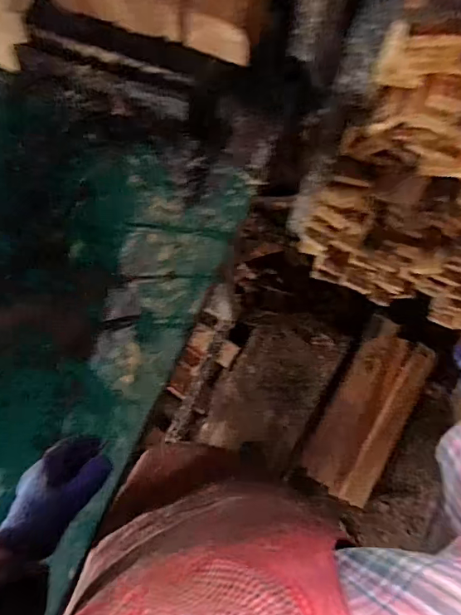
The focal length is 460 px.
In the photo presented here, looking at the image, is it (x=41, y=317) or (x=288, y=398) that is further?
(x=288, y=398)

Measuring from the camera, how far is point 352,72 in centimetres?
72.6

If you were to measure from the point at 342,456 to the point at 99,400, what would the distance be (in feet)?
3.354

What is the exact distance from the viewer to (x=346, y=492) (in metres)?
1.407

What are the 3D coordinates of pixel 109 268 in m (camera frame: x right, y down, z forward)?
(-0.173, -0.054, 0.643)

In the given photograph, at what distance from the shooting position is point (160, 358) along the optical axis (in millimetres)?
634

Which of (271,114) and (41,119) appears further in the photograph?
(271,114)

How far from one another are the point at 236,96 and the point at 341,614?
101.1cm

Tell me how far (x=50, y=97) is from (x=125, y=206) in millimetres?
215

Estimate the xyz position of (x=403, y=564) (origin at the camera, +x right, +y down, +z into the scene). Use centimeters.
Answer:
(10.0, 15.0, 27.5)

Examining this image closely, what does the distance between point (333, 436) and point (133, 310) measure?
3.287 ft

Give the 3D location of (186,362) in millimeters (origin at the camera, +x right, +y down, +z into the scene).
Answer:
(-137, 166, 1383)

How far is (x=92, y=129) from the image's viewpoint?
2.277 feet

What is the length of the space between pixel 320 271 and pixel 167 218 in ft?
2.400

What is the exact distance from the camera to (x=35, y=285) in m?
0.651

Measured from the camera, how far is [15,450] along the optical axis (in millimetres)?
613

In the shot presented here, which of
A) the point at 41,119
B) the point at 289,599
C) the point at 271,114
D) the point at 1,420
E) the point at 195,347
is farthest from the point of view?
the point at 195,347

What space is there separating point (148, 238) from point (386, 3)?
0.420m

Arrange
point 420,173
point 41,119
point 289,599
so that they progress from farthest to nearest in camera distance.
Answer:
point 420,173, point 41,119, point 289,599

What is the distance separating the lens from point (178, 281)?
0.646 metres

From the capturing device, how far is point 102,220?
2.159 feet

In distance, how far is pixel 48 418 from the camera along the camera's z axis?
2.031 ft

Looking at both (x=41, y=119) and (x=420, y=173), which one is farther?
(x=420, y=173)
